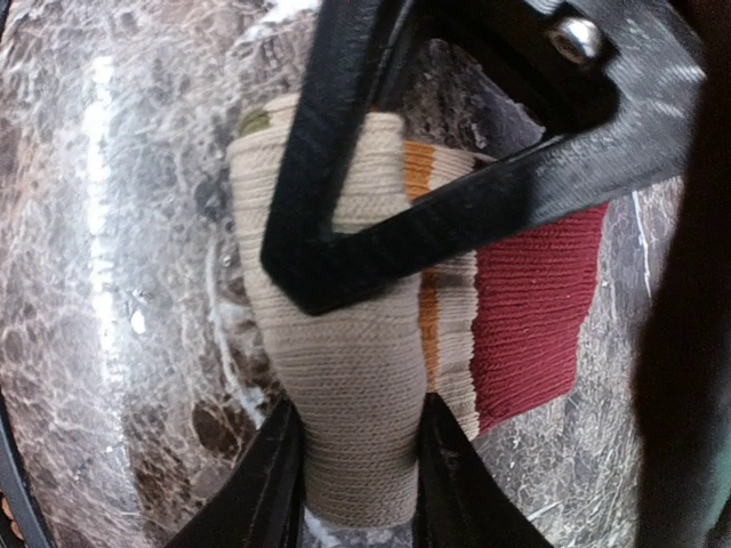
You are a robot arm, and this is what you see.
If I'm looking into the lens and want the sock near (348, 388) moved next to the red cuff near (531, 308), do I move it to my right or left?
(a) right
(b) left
b

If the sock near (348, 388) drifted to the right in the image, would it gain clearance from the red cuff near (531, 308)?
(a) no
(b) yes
a

